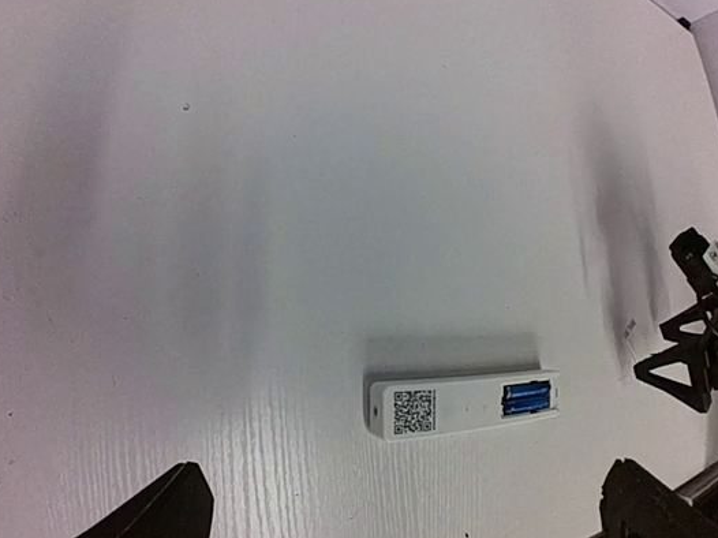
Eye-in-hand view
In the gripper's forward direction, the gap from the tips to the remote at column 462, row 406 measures 0.158 m.
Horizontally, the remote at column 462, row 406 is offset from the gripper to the right.
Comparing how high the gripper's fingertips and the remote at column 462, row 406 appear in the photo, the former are lower.
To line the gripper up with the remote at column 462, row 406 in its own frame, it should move 0.037 m to the right and 0.121 m down.
